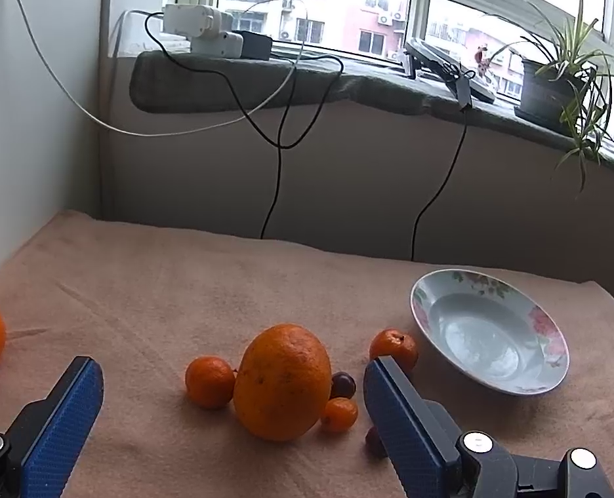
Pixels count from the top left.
Query: What's the camera's distance to point x=108, y=304 in millimetres? No need to be exact. Leave out the unit.
Result: 326
Query: What's the camera's distance to point x=321, y=11 in millimetres? No need to be exact. Leave out the unit.
Result: 1186
Query: What's the camera's distance to point x=127, y=441 in millimetres? No need to be exact. Leave out the unit.
Result: 216
Query: What's the camera's distance to point x=162, y=320 in millimetres? No need to be exact. Leave out the unit.
Result: 326
